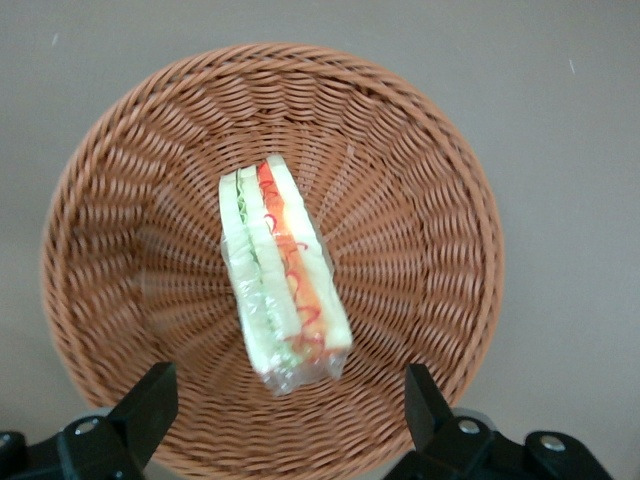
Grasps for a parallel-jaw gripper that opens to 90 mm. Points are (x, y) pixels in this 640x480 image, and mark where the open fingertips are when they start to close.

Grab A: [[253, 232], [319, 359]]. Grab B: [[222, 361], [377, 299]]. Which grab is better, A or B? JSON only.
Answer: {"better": "B", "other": "finger_hits_object"}

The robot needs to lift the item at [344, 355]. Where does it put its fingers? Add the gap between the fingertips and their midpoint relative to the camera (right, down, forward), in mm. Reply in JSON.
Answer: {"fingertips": [[212, 315], [358, 268]], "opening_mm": 79, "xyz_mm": [-19, 24, 201]}

